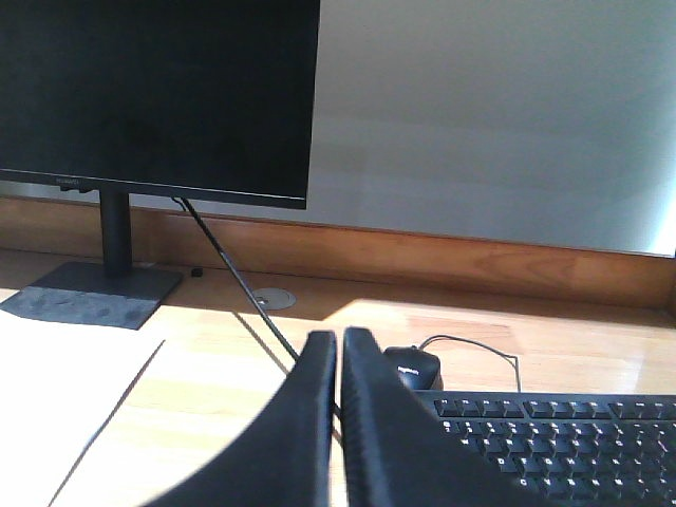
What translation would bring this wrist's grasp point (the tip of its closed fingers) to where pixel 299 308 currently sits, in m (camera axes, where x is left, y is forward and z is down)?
(0.048, 0.560, 0.062)

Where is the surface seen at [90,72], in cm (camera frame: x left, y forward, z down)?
(26.3, 56.3, -17.8)

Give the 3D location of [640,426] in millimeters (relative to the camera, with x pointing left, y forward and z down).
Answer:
(-259, 450, 160)

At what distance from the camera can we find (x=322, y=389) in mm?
89

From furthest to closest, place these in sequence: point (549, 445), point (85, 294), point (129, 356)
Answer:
point (85, 294) → point (129, 356) → point (549, 445)

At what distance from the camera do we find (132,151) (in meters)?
0.585

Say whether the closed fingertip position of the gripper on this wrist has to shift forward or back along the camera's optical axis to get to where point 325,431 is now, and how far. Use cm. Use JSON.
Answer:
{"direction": "back", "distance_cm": 4.1}

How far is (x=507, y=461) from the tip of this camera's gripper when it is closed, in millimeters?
325

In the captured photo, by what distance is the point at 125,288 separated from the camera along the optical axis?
0.676m

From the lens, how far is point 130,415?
0.447 m

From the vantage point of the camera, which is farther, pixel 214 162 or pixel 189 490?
pixel 214 162

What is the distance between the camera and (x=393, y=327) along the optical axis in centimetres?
64.7

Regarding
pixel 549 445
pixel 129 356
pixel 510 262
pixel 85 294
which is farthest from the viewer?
pixel 510 262

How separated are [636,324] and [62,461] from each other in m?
0.686

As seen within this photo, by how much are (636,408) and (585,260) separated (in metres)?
0.326

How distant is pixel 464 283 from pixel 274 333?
0.338 m

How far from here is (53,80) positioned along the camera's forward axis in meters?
0.569

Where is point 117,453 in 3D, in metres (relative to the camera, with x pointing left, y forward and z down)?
(0.167, 0.402, 0.164)

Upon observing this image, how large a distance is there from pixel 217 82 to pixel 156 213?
0.902ft

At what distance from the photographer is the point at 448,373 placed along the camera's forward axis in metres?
0.571

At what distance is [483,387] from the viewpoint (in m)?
0.549

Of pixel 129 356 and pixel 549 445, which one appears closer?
pixel 549 445

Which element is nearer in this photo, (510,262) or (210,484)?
(210,484)

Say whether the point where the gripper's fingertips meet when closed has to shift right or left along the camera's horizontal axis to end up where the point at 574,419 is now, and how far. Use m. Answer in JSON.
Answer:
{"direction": "right", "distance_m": 0.202}

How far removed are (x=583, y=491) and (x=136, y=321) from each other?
472mm

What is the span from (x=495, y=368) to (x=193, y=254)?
0.454 meters

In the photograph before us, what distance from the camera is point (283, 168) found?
1.869 ft
